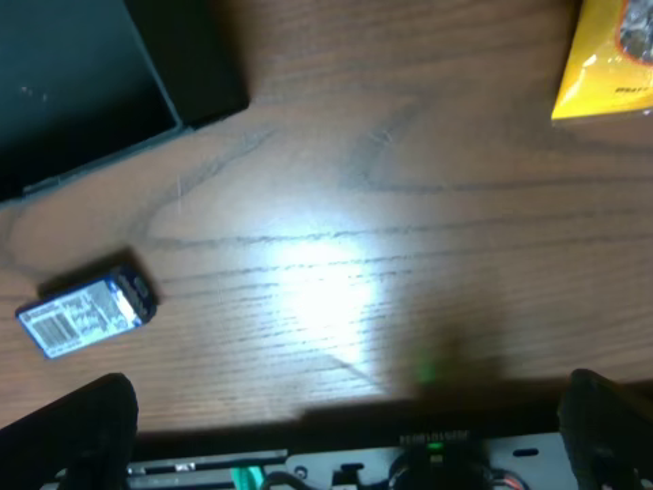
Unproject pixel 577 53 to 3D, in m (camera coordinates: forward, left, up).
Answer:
(0.192, -0.113, 0.086)

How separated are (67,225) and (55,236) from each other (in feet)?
0.041

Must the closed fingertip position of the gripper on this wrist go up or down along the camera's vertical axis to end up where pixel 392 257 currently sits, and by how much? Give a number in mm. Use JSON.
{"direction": "up", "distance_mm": 27}

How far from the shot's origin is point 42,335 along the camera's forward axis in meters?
0.283

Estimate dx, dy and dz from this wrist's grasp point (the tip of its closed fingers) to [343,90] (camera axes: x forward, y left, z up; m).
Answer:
(0.133, -0.005, 0.114)

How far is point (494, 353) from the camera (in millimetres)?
278

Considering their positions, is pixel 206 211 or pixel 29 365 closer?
pixel 206 211

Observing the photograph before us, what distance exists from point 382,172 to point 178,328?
0.170 meters

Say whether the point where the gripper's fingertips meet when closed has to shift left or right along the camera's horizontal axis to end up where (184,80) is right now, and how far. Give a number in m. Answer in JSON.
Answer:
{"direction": "left", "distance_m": 0.059}

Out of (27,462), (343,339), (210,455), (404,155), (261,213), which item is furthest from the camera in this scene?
(210,455)

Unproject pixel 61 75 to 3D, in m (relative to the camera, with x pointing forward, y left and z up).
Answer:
(0.239, 0.141, 0.090)

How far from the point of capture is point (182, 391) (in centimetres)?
31.8

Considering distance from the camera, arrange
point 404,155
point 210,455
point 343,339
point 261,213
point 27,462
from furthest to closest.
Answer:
point 210,455 → point 343,339 → point 261,213 → point 404,155 → point 27,462

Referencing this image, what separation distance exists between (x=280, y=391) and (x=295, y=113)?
18.7cm

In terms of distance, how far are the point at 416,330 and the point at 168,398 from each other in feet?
0.609

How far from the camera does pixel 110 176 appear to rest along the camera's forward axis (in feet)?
0.855

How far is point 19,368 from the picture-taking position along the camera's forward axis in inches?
12.84

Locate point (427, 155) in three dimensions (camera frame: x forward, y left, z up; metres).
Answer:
(0.236, -0.055, 0.048)

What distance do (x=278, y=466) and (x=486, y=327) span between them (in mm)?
171

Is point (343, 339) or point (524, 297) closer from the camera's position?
point (524, 297)

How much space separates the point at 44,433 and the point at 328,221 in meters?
0.196

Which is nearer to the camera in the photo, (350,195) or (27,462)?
(27,462)

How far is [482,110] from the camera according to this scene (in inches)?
8.81

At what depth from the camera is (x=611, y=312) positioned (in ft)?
0.848

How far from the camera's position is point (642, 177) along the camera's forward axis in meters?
0.227

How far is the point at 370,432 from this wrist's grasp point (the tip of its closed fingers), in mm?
229

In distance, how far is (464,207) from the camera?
244mm
